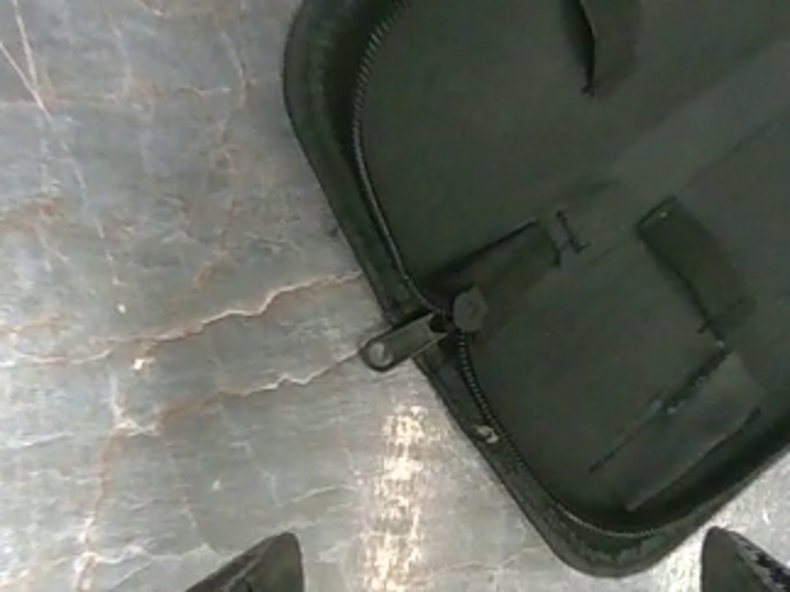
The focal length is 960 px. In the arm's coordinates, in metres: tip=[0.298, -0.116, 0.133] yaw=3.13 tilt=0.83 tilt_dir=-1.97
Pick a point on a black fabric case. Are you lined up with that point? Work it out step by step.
Black fabric case: pixel (668, 130)
Going straight down, the gripper lands at: (330, 452)
Error right in the picture ≈ 0.102 m
Error up in the picture ≈ 0.092 m
Picture right, in the arm's axes = (cos(yaw), sin(yaw)) = (cos(3.13), sin(3.13)) = (-1.000, 0.012)
Picture up, in the arm's axes = (-sin(yaw), cos(yaw)) = (-0.012, -1.000)
Move = error right · picture right + error up · picture up = 0.102 · (-1.000, 0.012) + 0.092 · (-0.012, -1.000) = (-0.103, -0.091) m
New position = tip + move = (0.298, -0.116) + (-0.103, -0.091) = (0.195, -0.207) m
Distance to move = √((-0.103)² + (-0.091)²) = 0.137 m
Lined up (within 0.02 m)? 0.137 ≥ 0.02, so no
